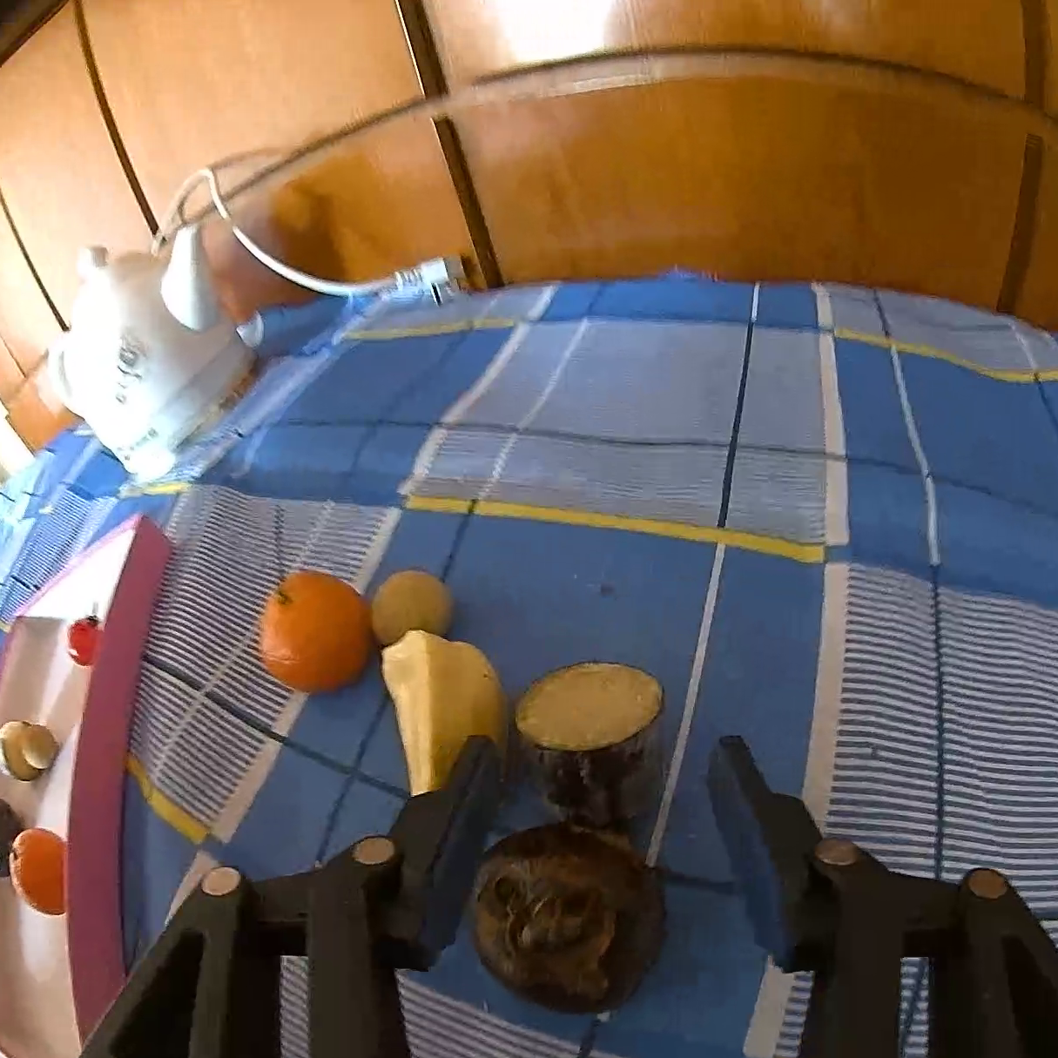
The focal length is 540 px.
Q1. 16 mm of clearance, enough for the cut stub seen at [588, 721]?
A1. no

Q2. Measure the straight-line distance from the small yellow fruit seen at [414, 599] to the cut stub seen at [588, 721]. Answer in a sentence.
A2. That's roughly 78 mm.

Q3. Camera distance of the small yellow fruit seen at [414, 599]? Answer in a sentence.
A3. The small yellow fruit seen at [414, 599] sits about 162 mm away.

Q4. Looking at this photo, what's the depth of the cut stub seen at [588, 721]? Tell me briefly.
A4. Around 117 mm.

